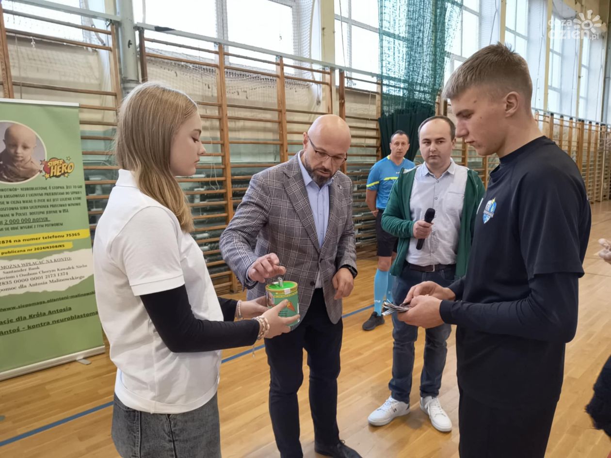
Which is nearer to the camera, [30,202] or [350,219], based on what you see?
[350,219]

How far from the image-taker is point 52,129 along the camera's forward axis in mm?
2846

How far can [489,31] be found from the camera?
27.7 feet

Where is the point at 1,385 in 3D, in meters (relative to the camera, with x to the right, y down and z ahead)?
(-2.06, 1.06, 2.69)

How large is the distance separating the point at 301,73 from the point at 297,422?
15.7 feet

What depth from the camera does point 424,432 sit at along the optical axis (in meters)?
2.11

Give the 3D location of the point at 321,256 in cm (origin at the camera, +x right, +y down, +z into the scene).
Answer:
(7, 11, 165)

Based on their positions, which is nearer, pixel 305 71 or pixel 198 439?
pixel 198 439

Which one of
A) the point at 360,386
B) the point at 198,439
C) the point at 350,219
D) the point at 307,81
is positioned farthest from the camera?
the point at 307,81

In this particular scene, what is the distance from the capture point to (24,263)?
9.03ft

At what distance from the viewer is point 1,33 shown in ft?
9.71

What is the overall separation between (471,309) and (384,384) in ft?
5.81

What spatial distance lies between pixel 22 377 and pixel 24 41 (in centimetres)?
264

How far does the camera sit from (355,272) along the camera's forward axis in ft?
5.85

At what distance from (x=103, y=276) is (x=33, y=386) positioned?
2.40 metres

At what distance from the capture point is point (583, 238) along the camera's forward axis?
102 centimetres

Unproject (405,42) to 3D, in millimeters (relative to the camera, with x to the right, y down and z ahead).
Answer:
(1462, -2738, 5840)

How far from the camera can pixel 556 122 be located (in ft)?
36.8

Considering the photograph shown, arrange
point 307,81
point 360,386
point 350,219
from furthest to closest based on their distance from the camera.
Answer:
point 307,81 → point 360,386 → point 350,219

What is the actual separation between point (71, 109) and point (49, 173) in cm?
50

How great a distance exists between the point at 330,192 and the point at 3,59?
2925 mm

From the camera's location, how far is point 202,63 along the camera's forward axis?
4184mm

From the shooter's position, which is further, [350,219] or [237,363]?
[237,363]
